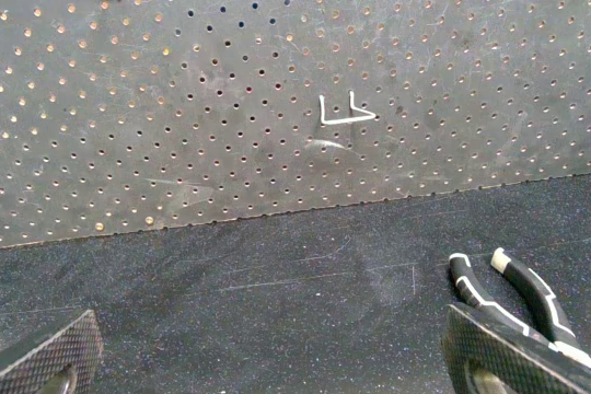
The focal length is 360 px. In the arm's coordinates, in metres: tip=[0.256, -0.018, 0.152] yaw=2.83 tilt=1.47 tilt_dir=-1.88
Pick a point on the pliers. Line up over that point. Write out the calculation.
Pliers: pixel (541, 293)
Where the gripper would land: below the picture
Error right in the picture ≈ 0.179 m
Error up in the picture ≈ 0.120 m
Picture right, in the arm's axes = (cos(yaw), sin(yaw)) = (cos(2.83), sin(2.83)) = (-0.952, 0.307)
Picture up, in the arm's axes = (-sin(yaw), cos(yaw)) = (-0.307, -0.952)
Move = error right × picture right + error up × picture up = 0.179 × (-0.952, 0.307) + 0.120 × (-0.307, -0.952) = (-0.207, -0.059) m
New position = tip + move = (0.256, -0.018) + (-0.207, -0.059) = (0.049, -0.077) m
Length of the move = √((-0.207)² + (-0.059)²) = 0.215 m
Lined up to begin with (within 0.02 m)? 0.215 ≥ 0.02, so no
